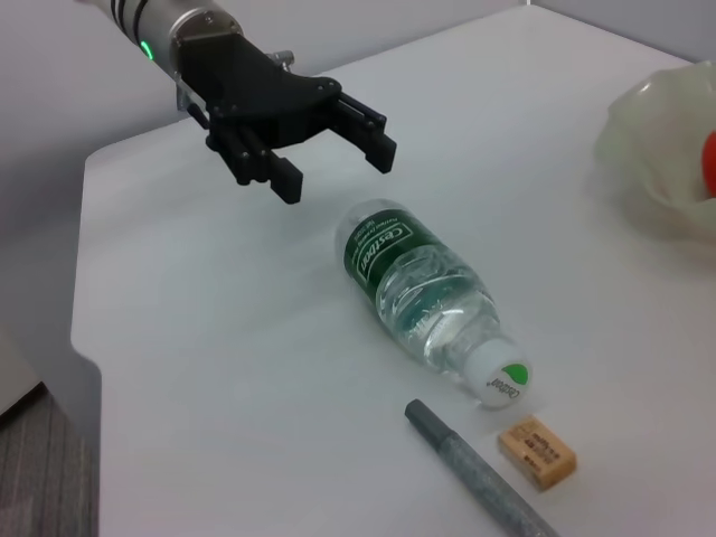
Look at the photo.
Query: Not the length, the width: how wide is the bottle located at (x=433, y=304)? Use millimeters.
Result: 58 mm
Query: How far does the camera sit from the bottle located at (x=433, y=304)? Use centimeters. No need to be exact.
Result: 37 cm
